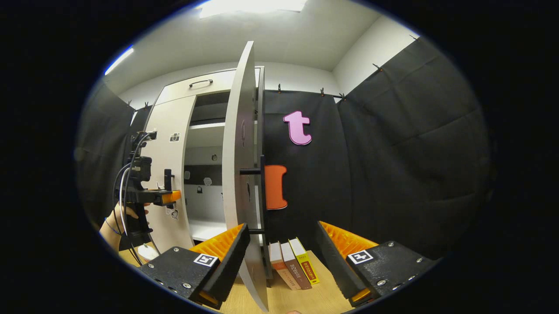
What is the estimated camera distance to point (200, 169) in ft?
1.680

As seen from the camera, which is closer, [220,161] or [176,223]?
[176,223]

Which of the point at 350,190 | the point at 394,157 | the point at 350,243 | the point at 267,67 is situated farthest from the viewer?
the point at 267,67

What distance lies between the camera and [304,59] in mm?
1088

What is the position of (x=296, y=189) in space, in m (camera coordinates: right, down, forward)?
(0.075, 0.154, 0.645)

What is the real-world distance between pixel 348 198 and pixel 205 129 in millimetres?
728

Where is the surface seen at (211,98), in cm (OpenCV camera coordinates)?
(-21.4, -21.7, 35.8)

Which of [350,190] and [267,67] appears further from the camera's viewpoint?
[267,67]

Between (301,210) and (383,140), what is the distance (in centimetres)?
52.6

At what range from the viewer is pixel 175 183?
0.878 ft

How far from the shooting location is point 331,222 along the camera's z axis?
0.621 m

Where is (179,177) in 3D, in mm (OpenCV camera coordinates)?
(-243, 47, 270)

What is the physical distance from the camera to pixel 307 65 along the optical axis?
3.834 feet

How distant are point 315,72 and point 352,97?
0.829m

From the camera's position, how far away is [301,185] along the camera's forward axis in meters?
0.649

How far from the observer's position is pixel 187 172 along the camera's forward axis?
500mm

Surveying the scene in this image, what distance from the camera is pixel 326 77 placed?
1154 mm

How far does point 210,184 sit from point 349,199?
678mm

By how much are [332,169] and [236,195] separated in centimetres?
63.7

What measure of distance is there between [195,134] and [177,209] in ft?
0.803

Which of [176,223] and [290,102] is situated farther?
[290,102]

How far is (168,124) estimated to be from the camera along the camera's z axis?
0.301 m

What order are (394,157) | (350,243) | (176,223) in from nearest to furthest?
(350,243) < (176,223) < (394,157)
